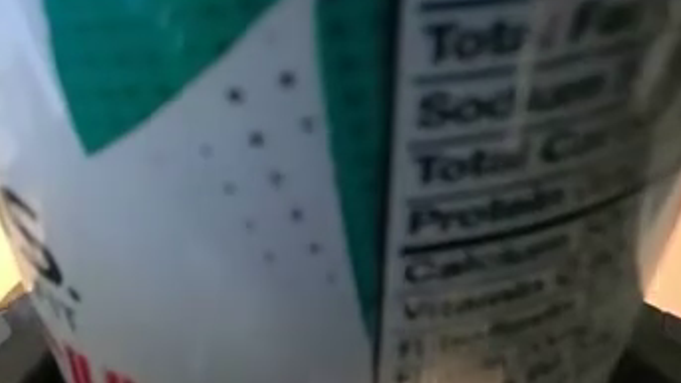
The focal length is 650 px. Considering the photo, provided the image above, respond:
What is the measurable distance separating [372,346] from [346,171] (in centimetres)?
1.7

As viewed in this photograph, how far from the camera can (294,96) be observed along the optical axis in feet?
0.14

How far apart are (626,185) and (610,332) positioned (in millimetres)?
20

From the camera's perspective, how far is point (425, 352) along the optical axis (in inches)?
2.27

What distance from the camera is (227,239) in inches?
1.92

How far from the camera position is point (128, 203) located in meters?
0.05

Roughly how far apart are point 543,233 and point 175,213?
29mm

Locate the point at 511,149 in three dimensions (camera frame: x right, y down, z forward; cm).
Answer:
(1.2, -0.3, 4.9)

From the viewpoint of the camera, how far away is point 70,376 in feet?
0.21

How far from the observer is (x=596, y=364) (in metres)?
0.07

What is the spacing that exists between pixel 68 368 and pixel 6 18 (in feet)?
0.12

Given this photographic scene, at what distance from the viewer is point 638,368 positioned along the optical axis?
72 millimetres

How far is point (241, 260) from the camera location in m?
0.05

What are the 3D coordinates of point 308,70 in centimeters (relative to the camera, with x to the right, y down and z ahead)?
(-0.2, -0.8, 4.2)

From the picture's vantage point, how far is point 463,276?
0.178 ft

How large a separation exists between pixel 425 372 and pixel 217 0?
0.04 metres

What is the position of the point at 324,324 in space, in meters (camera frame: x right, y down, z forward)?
(-0.001, 0.011, 0.054)

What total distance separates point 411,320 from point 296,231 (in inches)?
0.53
